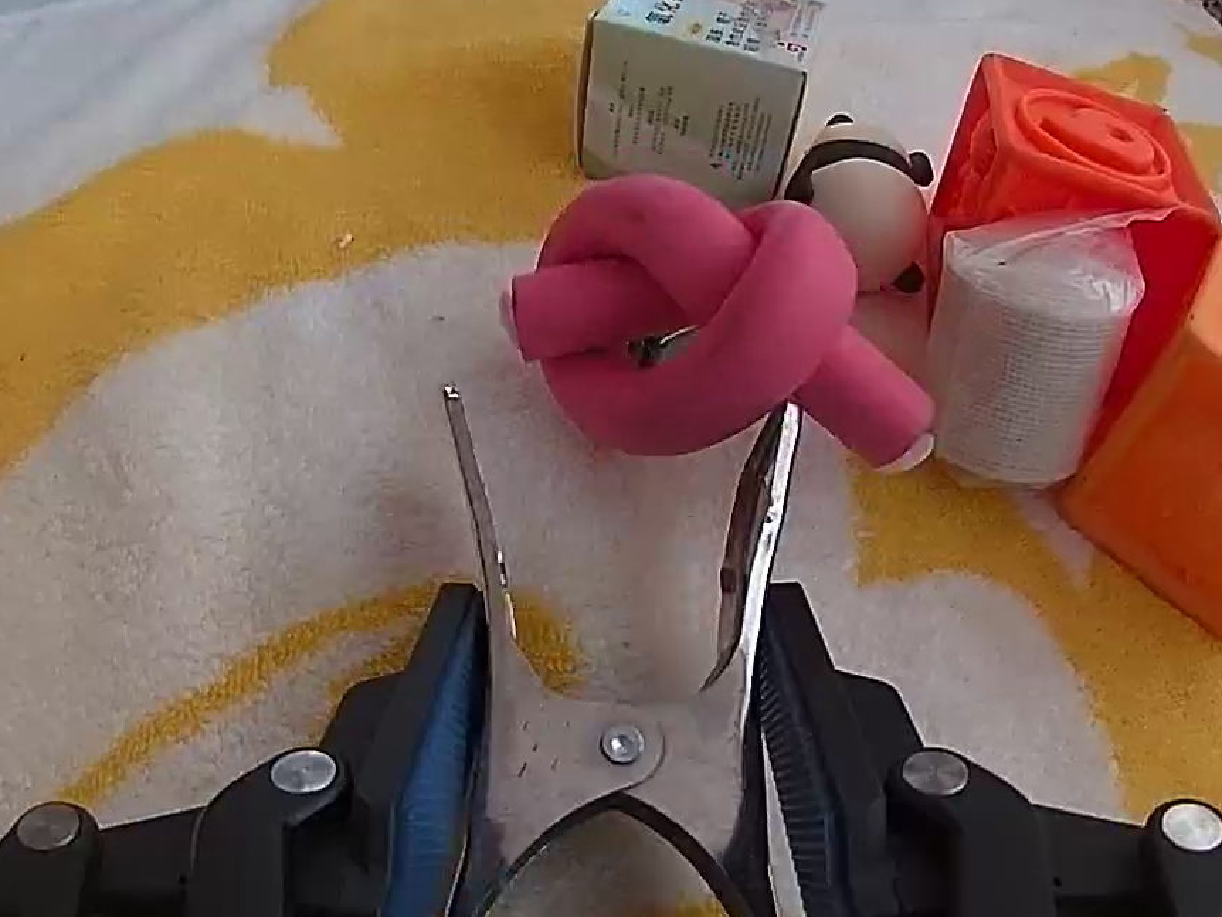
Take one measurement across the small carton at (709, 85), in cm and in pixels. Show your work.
Actual size ≈ 5.2 cm
Edges: (581, 59), (802, 105)
Apparent size = √((802 - 581)² + (105 - 59)²) = 226 px
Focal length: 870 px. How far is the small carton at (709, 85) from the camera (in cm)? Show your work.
Depth = focal length × actual size / apparent size = 870 × 5.2 / 226 = 20.0 cm
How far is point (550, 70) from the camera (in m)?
0.248
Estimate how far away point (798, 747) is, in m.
0.088
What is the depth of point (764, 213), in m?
0.130
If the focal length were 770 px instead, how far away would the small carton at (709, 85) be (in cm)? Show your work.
Depth = focal length × actual size / apparent size = 770 × 5.2 / 226 = 17.7 cm
